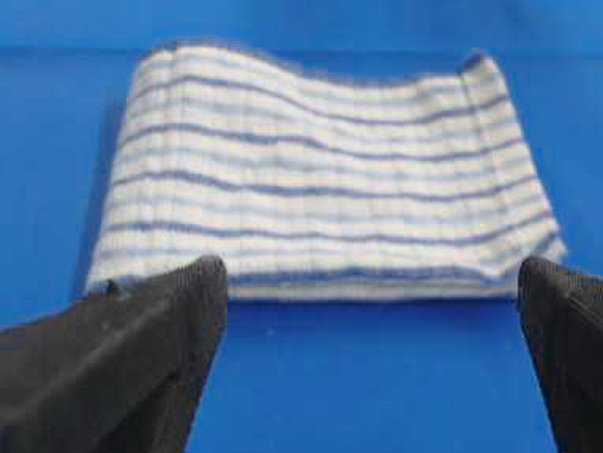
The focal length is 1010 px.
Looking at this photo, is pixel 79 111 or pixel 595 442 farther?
pixel 79 111

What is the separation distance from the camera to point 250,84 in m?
0.450

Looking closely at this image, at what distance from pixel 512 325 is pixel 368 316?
0.184ft

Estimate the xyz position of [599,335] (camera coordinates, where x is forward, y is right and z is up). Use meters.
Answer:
(0.122, 0.037, -0.013)

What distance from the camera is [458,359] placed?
0.375 m

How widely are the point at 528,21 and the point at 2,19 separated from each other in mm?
282

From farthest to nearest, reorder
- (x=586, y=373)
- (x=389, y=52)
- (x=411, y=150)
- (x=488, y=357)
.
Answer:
(x=389, y=52), (x=411, y=150), (x=488, y=357), (x=586, y=373)

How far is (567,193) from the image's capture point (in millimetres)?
444

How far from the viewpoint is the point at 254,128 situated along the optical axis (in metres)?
0.437

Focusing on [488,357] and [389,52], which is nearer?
[488,357]

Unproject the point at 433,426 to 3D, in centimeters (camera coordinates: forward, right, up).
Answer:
(35.2, 4.6, -7.1)

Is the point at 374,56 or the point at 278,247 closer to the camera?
the point at 278,247

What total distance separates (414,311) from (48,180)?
0.172 m

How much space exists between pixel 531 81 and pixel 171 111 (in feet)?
0.622

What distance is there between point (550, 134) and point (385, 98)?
0.080 metres

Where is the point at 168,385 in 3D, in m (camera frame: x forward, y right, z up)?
(0.144, -0.019, -0.023)

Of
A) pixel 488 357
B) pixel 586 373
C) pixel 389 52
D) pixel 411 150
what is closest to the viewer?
pixel 586 373

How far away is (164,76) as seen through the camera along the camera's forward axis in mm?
448

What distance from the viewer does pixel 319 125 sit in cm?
44.8

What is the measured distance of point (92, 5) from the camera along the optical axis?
0.549 m

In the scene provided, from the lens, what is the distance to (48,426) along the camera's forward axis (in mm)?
101

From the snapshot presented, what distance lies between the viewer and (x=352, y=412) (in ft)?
1.169

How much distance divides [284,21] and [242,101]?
11.7 cm
